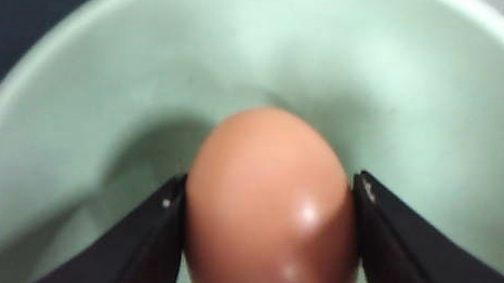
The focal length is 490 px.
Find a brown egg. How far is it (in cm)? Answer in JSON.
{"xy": [273, 244], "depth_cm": 10.3}
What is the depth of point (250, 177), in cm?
10.7
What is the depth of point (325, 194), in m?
0.11
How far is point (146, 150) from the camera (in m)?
0.14
